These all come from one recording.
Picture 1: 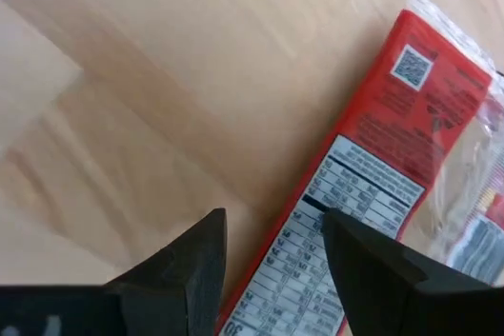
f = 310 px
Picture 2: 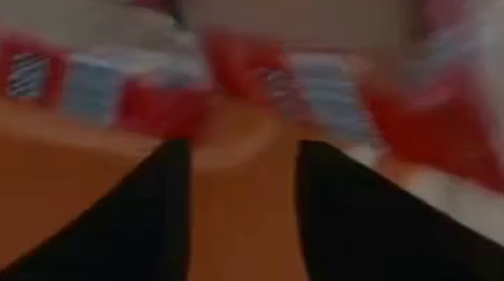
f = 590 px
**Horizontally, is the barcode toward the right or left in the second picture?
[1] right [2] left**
2

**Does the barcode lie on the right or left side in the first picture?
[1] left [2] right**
2

